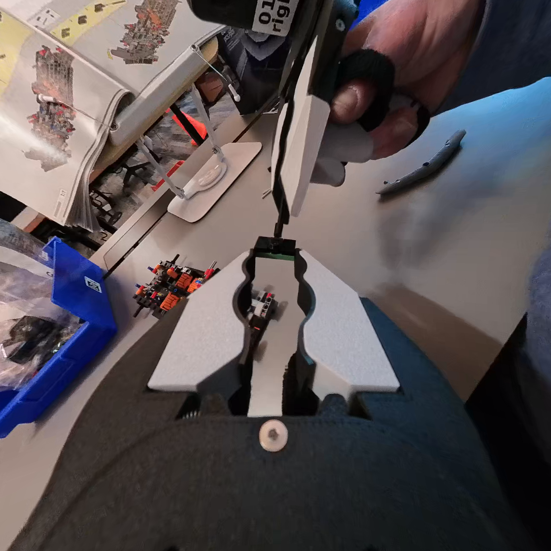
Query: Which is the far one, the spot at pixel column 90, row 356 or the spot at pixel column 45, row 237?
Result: spot at pixel column 45, row 237
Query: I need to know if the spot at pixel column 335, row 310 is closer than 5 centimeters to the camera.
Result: Nope
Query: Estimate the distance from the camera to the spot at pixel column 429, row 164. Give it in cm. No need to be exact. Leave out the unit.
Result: 25
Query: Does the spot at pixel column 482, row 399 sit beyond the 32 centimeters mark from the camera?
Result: Nope
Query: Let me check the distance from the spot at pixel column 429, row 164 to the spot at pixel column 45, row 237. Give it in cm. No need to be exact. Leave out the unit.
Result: 197
